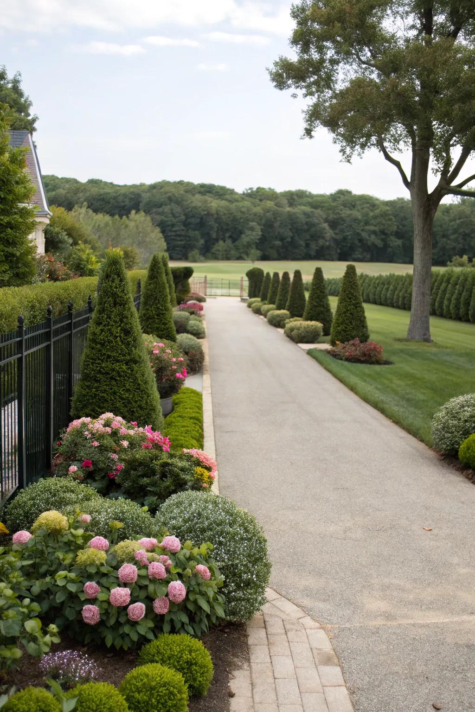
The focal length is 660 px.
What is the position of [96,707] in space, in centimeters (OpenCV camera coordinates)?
(-69, 171, 319)

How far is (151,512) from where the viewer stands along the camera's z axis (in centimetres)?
618

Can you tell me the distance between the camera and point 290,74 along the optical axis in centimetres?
2520

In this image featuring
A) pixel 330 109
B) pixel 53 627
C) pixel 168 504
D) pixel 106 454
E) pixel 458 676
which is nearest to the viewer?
pixel 53 627

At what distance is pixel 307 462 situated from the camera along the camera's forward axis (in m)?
9.95

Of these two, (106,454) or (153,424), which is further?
(153,424)

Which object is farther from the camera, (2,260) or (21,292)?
(2,260)

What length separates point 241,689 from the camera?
4.07 m

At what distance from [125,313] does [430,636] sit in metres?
5.31

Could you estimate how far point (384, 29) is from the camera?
22500 millimetres

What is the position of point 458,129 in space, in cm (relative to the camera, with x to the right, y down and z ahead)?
(648, -667, 1927)

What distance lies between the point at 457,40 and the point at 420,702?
2425 cm

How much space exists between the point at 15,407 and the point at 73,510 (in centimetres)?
172

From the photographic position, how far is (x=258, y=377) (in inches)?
706

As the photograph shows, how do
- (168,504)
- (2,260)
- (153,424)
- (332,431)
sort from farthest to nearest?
1. (2,260)
2. (332,431)
3. (153,424)
4. (168,504)

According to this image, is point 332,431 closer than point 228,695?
No

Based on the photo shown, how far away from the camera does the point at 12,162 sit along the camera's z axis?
57.0 ft

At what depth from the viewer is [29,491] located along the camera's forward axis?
573cm

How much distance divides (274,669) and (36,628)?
1.75 metres

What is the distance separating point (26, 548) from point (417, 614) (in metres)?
3.11

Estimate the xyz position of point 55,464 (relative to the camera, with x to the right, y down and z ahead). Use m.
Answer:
(-2.01, 1.20, 7.25)

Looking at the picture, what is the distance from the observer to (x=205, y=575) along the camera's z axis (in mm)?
4348

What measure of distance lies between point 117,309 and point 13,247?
9.89 metres
